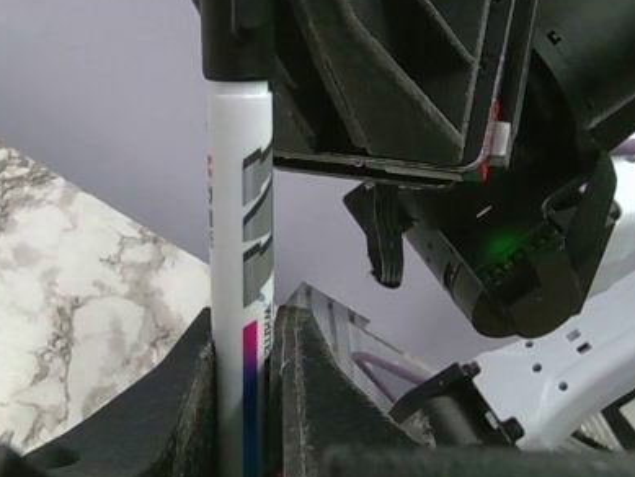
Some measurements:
Tell me which of the spot at pixel (523, 133) and the spot at pixel (373, 422) sits nearer to the lens.
the spot at pixel (373, 422)
Please report the distance between the lens and the spot at pixel (446, 200). Report lengths in m.
roughly 0.275m
Which sits in front relative to the camera, the spot at pixel (332, 288) or the spot at pixel (247, 87)?
the spot at pixel (247, 87)
